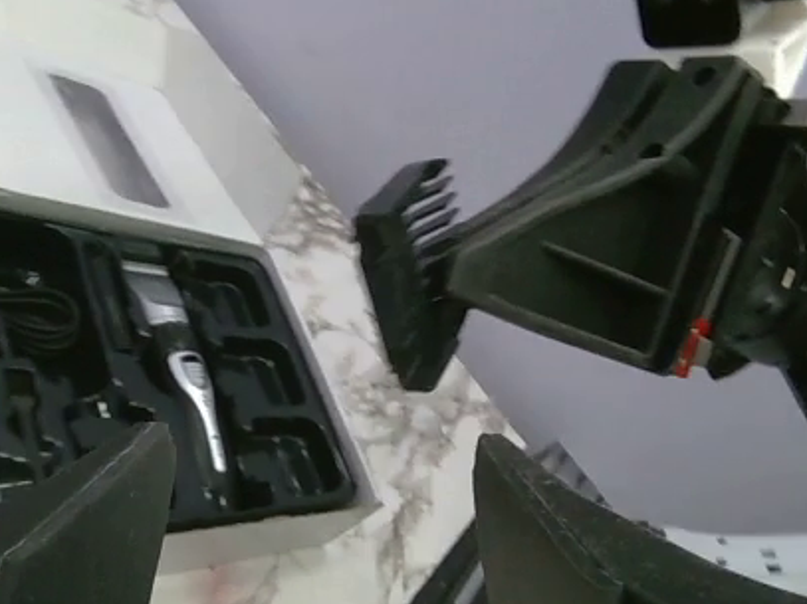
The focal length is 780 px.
Operator: Turning the camera which way, right or left, would succeed in moving the black tray at (x=108, y=385) toward the centre of the frame?
Robot: left
Operator: Pushed sideways the short way to the frame's border, which border does the black tray at (x=108, y=385) hit, left or right?
Robot: left
